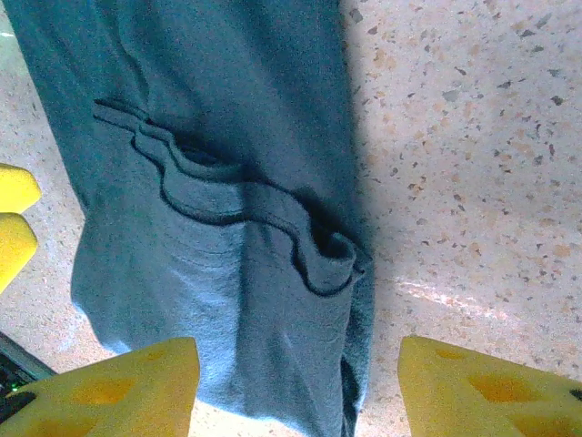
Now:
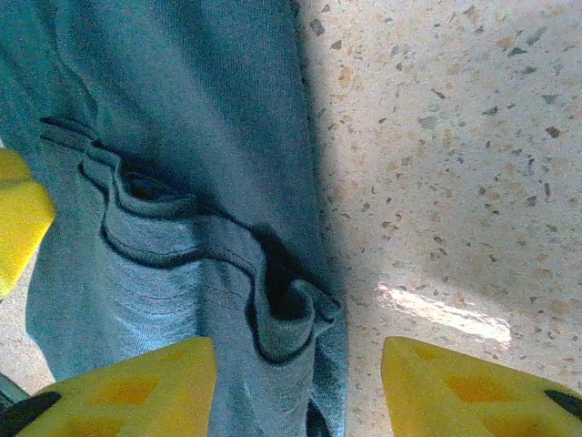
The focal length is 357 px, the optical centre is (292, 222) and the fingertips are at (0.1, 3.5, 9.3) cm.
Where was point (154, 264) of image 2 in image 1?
[209, 221]
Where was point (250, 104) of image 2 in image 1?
[297, 81]
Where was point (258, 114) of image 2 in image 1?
[304, 90]
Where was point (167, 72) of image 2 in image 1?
[222, 55]
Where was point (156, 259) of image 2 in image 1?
[211, 218]
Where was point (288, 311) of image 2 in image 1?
[334, 251]
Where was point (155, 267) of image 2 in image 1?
[211, 224]
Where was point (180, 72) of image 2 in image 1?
[234, 53]
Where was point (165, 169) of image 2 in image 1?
[212, 143]
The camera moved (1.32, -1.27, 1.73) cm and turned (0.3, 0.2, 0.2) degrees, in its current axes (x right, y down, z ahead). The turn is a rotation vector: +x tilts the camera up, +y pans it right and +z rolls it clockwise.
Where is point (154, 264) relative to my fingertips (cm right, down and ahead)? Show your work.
Match in image 1: (209, 221)
Lens distortion: small
Without the rotation = (209, 221) rotated by (-0.3, -0.2, -0.2) degrees = (208, 223)
Shift in x = 208 - 154 = 54 px
Pixels from centre = 208 - 292 = -84 px
Depth = (focal length * move right - pixels from centre * move ahead) / shift = (357 * 1.32 - (-84) * 1.73) / 54 = (471.24 - (-145.32)) / 54 = 616.56 / 54 = 11.4 cm
Right of the camera = (x - centre x) * depth / focal length = (154 - 292) * 11.4 / 357 = -4.4 cm
Down from the camera = (y - centre y) * depth / focal length = (264 - 222) * 11.4 / 357 = 1.3 cm
From the fingertips = (right, down, depth) - fingertips = (-4.4, 1.3, 11.4) - (0.1, 3.5, 9.3) = (-4.5, -2.2, 2.1) cm
Would the fingertips close on that exact spot? no
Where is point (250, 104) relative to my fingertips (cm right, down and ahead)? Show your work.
Match in image 1: (297, 81)
Lens distortion: small
Without the rotation = (297, 81) rotated by (-0.3, -0.2, -0.2) degrees = (295, 83)
Shift in x = 295 - 250 = 45 px
Pixels from centre = 295 - 292 = 3 px
Depth = (focal length * move right - pixels from centre * move ahead) / shift = (357 * 1.32 - 3 * 1.73) / 45 = (471.24 - 5.19) / 45 = 466.05 / 45 = 10.4 cm
Right of the camera = (x - centre x) * depth / focal length = (250 - 292) * 10.4 / 357 = -1.2 cm
Down from the camera = (y - centre y) * depth / focal length = (104 - 222) * 10.4 / 357 = -3.4 cm
From the fingertips = (right, down, depth) - fingertips = (-1.2, -3.4, 10.4) - (0.1, 3.5, 9.3) = (-1.3, -6.9, 1.1) cm
Would the fingertips close on that exact spot? no
